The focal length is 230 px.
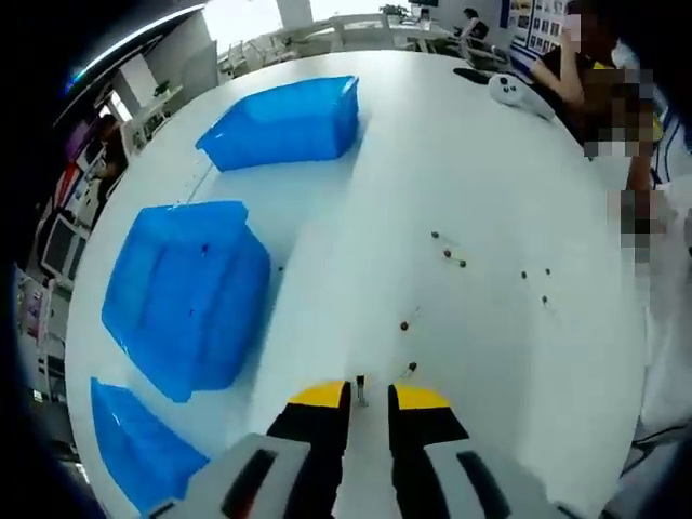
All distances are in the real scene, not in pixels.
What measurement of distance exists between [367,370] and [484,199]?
6.48 inches

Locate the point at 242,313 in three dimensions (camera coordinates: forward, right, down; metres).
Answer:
(0.129, -0.077, 0.021)

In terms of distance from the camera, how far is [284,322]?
0.14 meters

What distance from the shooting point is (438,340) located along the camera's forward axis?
0.433ft

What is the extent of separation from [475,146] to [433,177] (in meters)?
0.08

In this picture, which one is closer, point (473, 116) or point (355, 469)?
point (355, 469)

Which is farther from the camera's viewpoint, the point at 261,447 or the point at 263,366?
the point at 263,366

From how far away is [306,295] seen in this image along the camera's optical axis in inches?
5.91

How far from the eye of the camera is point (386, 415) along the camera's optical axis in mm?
118

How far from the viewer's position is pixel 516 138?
206 mm

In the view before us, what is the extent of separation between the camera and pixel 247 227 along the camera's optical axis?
12.1 centimetres

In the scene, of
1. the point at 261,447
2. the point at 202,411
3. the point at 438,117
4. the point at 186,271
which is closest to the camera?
the point at 261,447

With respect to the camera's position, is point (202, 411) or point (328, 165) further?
point (328, 165)

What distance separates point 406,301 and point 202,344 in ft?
0.40

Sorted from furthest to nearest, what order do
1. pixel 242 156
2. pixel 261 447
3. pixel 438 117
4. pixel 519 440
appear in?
pixel 438 117 > pixel 242 156 > pixel 519 440 > pixel 261 447

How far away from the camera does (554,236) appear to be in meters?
0.15

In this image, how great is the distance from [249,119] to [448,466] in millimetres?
388

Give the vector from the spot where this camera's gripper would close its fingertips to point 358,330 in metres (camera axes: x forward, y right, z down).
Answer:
(0.014, -0.001, -0.019)

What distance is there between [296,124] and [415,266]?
157 mm

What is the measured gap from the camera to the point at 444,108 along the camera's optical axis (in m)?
0.23

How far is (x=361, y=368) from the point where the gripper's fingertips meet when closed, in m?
0.006

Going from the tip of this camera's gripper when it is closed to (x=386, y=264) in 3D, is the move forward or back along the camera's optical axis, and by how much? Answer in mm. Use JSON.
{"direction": "forward", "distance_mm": 29}

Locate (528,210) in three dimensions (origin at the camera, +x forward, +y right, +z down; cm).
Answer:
(16.2, 14.9, -6.3)

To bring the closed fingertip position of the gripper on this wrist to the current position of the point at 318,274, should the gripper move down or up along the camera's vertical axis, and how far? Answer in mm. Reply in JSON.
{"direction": "up", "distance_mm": 54}

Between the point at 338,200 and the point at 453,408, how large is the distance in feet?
0.56

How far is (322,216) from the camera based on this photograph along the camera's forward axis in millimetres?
173

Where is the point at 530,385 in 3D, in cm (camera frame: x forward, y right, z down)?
(11.2, 11.2, 7.1)
